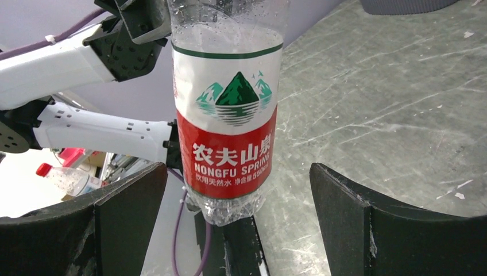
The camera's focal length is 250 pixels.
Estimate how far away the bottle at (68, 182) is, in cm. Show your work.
Real size ≈ 6.2 cm
Endpoints: (65, 192), (73, 168)
Size in the image = √((73 − 65)² + (192 − 168)²) = 25 px
Depth = focal length × real size ÷ size in the image = 250 × 6.2 ÷ 25 = 62.0 cm
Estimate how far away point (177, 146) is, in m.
0.404
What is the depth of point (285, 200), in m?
0.404
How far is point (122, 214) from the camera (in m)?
0.097
